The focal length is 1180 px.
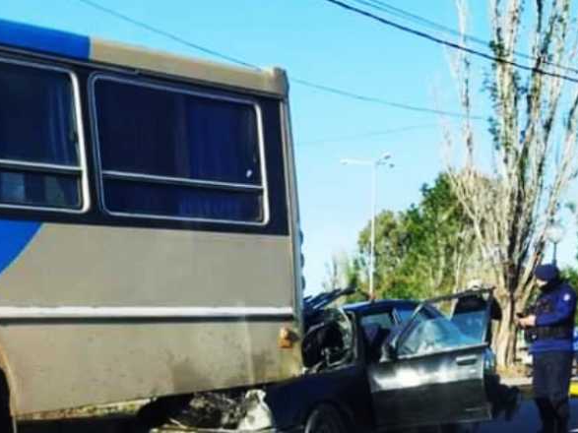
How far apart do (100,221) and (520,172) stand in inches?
658

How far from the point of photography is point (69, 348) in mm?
6417

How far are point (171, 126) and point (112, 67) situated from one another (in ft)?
1.79

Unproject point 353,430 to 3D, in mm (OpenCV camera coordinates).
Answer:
(470, 1552, 8578)

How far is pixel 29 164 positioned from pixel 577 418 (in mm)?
8205

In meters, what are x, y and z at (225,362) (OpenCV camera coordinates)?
(-0.39, 0.91, 7.33)

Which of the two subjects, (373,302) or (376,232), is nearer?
(373,302)

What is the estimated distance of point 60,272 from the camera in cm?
643

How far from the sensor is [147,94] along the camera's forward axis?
7110 mm

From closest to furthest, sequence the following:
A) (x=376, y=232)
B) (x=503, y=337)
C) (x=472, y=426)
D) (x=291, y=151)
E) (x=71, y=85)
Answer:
1. (x=71, y=85)
2. (x=291, y=151)
3. (x=472, y=426)
4. (x=503, y=337)
5. (x=376, y=232)

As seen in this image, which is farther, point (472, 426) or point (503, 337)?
point (503, 337)

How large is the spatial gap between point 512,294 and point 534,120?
332cm

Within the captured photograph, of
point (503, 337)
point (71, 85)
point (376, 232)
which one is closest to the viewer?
point (71, 85)

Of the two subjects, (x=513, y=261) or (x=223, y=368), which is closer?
(x=223, y=368)

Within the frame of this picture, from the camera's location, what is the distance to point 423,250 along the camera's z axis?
3938cm

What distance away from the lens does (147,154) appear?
7067mm

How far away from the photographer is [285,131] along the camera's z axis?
7969 millimetres

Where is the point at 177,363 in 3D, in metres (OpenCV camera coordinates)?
(-0.67, 0.88, 7.04)

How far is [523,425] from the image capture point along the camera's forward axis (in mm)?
11947

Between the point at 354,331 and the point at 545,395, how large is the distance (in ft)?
8.38

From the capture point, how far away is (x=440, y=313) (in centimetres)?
972

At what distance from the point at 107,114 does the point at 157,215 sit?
67cm

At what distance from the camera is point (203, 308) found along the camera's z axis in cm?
725
